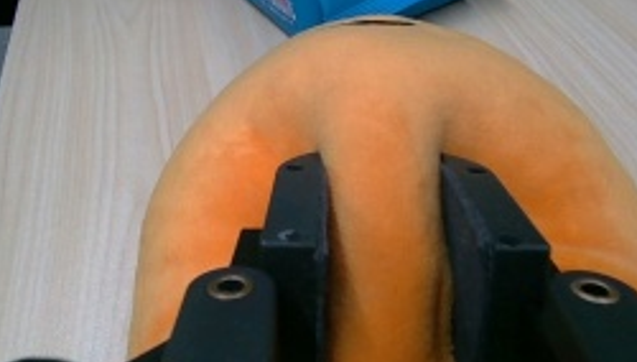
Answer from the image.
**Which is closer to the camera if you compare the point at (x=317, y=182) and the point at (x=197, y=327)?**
It's the point at (x=197, y=327).

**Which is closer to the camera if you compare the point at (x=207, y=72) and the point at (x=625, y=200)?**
It's the point at (x=625, y=200).

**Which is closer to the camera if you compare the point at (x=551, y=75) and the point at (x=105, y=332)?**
It's the point at (x=105, y=332).

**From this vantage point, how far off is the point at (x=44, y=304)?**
Estimated at 0.196 m.

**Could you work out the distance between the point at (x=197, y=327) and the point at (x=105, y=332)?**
roughly 0.142 m

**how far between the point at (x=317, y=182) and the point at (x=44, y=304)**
It comes to 0.150 m.

